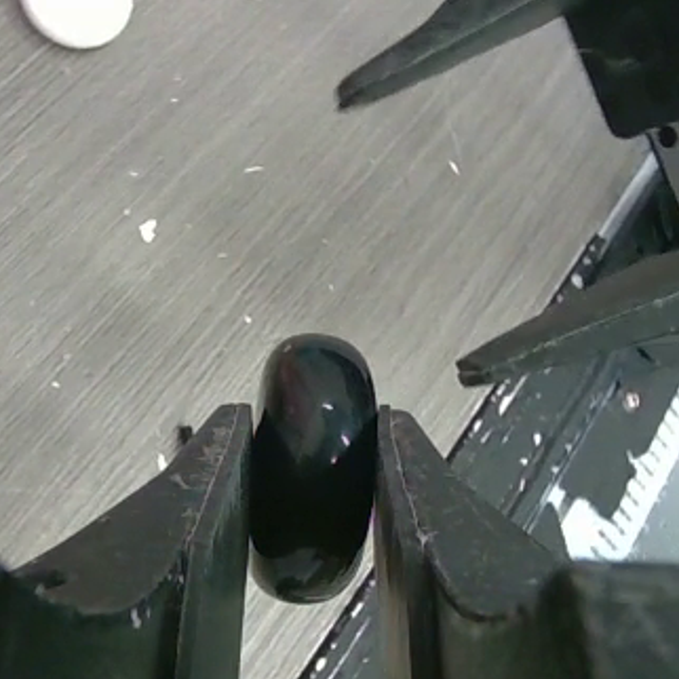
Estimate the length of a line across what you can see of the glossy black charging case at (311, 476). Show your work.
True size ≈ 4.7 cm
Edge pixels: (306, 604), (318, 334)
Size in the image = √((318 − 306)² + (604 − 334)²) = 270 px
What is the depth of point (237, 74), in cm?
41.8
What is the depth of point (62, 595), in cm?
6.8
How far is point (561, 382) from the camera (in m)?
0.48
